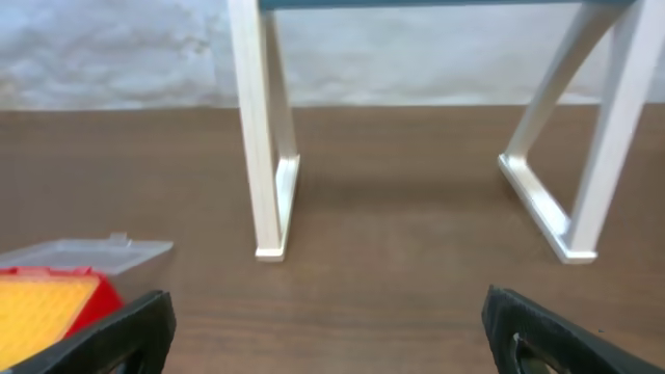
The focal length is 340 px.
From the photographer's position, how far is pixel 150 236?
361 millimetres

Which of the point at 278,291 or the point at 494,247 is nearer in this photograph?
the point at 278,291

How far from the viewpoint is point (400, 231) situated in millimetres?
357

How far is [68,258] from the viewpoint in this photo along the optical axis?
329mm

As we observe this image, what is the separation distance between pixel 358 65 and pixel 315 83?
0.257ft

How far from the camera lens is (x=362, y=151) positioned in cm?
47.8

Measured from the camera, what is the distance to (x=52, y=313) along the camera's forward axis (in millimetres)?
227

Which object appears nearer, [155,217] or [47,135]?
[155,217]

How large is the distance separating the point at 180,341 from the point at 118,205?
0.700 feet

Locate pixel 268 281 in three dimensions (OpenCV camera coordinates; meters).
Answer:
(-0.057, 0.084, 0.313)

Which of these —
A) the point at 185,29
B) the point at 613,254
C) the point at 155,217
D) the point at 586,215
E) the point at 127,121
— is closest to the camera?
the point at 586,215

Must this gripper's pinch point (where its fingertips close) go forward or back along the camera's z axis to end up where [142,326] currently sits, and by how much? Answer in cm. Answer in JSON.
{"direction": "back", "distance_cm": 1.9}

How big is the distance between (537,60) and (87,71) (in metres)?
0.744

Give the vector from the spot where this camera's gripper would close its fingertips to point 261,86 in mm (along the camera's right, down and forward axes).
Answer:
(-53, -109, 161)

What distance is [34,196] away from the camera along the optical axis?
0.420 metres

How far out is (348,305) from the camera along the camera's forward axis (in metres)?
0.290

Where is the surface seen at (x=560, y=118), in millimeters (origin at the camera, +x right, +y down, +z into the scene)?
(364, -111, 535)

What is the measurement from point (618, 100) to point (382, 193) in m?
0.228

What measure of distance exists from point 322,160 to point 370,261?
18.0 centimetres

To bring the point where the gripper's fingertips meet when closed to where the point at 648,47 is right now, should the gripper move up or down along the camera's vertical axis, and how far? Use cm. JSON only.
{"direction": "up", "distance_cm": 12.8}

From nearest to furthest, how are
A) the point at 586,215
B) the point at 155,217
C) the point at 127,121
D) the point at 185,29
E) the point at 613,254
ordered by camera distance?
1. the point at 586,215
2. the point at 613,254
3. the point at 155,217
4. the point at 185,29
5. the point at 127,121

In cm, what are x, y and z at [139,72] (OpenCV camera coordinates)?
(-32.4, -19.9, 57.3)

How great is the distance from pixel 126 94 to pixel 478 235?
0.608 metres

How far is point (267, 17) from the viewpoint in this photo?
274 mm

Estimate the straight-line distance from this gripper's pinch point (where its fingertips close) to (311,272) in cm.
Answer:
22.5

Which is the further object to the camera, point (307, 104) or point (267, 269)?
point (307, 104)

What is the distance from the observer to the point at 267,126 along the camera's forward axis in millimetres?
275
